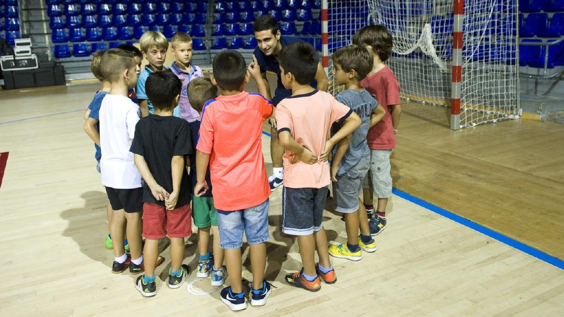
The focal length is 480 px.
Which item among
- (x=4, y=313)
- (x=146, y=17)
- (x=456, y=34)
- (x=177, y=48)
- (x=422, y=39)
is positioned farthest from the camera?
(x=146, y=17)

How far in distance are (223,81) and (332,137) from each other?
64 centimetres

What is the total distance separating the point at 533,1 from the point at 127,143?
729 centimetres

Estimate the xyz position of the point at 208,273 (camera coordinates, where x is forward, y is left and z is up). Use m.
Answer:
(2.69, 0.41, -0.64)

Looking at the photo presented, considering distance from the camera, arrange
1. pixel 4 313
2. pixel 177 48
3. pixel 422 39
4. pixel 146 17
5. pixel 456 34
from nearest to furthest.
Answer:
pixel 4 313 < pixel 177 48 < pixel 456 34 < pixel 422 39 < pixel 146 17

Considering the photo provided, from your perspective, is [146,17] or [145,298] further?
[146,17]

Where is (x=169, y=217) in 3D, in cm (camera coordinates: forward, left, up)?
(249, 58, -31)

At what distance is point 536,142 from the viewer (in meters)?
5.10

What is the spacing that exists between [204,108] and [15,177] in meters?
3.18

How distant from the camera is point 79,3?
12.4 meters

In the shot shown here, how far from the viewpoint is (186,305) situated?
7.98 feet

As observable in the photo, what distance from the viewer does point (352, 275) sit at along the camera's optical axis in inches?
105

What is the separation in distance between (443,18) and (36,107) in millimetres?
7003

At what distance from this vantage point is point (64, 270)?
2.83 m

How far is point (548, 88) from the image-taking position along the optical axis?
22.2 feet

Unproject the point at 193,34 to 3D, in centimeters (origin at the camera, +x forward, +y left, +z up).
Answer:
(1323, 242, 340)

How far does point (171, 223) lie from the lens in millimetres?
2492

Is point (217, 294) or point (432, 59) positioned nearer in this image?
point (217, 294)

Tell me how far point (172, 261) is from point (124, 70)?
1040mm

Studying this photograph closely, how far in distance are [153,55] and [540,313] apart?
2.65m

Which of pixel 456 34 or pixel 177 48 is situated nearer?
pixel 177 48

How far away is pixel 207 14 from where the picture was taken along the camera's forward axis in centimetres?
1364

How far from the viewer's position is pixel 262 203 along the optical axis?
7.72 ft
